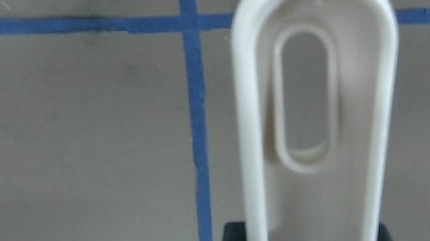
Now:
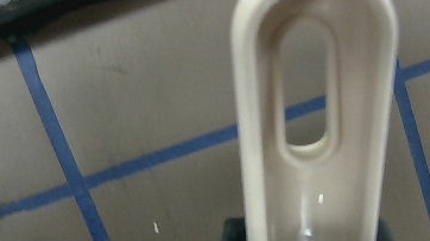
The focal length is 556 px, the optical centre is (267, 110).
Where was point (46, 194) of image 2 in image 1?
[154, 19]
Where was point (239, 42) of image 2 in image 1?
moved
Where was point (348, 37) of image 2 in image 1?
moved
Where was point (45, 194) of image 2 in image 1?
[153, 19]
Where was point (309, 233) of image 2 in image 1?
moved
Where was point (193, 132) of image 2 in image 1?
hidden
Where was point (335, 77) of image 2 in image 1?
moved
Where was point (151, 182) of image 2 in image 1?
hidden
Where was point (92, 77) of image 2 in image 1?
out of view
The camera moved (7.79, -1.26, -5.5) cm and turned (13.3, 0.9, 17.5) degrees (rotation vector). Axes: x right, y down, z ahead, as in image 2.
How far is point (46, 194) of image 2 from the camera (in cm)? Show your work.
In image 1: (154, 19)
Lens distortion: small
Corrected for the turn = (154, 19) rotated by (-13.3, -0.9, -17.5) degrees = (143, 186)
Shift in x = 143 - 46 = 97 px
Pixels from centre = 143 - 267 = -124 px
Depth = (focal length * move right - pixels from centre * move ahead) / shift = (556 * 7.79 - (-124) * (-5.5)) / 97 = (4331.24 - 682) / 97 = 3649.24 / 97 = 37.6 cm
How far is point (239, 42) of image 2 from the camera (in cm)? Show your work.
In image 1: it moved, so can't triangulate
Depth ≈ 11.3 cm
